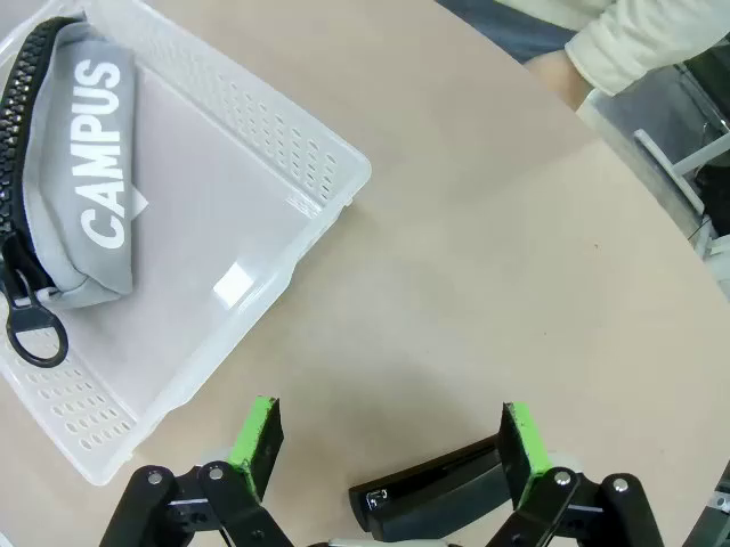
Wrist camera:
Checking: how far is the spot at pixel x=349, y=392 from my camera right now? 25.3 cm
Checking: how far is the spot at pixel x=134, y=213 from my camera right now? 25.5 cm
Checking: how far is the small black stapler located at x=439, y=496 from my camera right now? 20.0 cm
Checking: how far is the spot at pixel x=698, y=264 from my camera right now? 31.1 cm
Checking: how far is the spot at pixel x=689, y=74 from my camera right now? 144.3 cm
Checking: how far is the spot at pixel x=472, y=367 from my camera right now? 26.5 cm
